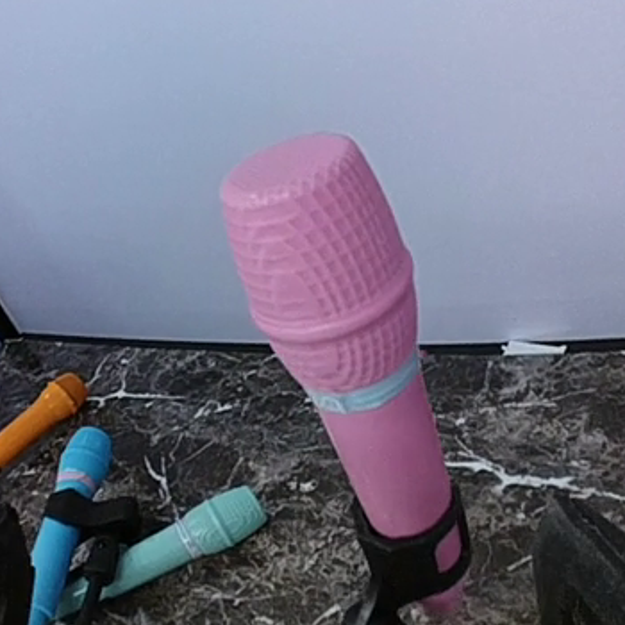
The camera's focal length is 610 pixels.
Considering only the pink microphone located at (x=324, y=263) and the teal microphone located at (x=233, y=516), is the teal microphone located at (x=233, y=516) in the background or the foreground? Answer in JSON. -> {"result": "the background"}
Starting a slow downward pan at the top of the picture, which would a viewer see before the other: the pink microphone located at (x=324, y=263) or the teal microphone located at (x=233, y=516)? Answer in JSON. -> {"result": "the pink microphone"}
